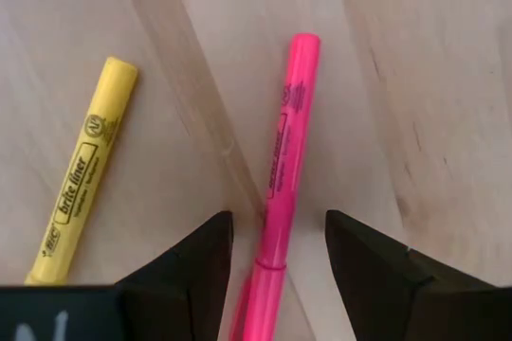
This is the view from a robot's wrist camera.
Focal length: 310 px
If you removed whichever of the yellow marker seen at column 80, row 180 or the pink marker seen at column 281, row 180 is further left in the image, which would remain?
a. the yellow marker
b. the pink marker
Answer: b.
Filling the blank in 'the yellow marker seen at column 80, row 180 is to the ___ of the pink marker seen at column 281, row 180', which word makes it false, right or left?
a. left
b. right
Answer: b.
